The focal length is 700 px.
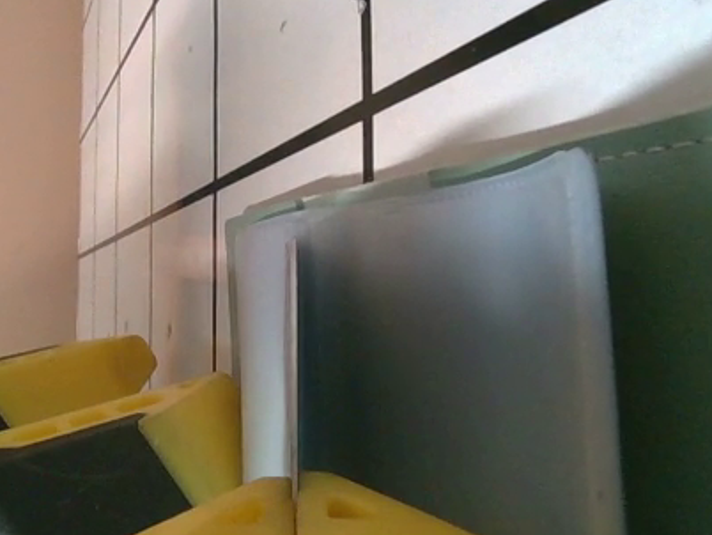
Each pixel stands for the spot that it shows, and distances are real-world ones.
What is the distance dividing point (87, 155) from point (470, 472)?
0.510m

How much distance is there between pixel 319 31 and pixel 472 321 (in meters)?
0.088

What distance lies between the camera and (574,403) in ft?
0.244

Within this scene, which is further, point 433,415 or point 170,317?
point 170,317

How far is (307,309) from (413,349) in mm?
38

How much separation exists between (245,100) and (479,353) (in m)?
0.130

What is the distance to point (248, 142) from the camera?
19.2 centimetres

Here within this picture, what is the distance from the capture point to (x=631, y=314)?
0.254 feet

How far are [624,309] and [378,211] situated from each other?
45 mm

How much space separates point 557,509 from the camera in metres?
0.076

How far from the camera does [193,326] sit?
24.0 cm

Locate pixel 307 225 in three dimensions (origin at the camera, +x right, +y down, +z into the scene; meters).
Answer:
(-0.010, -0.008, 0.135)

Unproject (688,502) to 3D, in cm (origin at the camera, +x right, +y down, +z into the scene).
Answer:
(3.2, 2.3, 7.2)

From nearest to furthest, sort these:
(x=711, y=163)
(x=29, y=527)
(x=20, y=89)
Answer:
(x=711, y=163), (x=29, y=527), (x=20, y=89)

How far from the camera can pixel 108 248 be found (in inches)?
16.79

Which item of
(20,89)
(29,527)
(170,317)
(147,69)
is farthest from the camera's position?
(20,89)

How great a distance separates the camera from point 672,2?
0.075 metres

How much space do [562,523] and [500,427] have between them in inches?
0.52

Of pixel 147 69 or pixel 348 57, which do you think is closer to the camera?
pixel 348 57

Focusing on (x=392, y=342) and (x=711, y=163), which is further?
(x=392, y=342)

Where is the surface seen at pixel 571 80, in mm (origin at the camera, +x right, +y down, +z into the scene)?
(26, -23, 88)

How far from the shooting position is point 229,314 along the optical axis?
206 millimetres

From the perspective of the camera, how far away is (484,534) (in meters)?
0.088
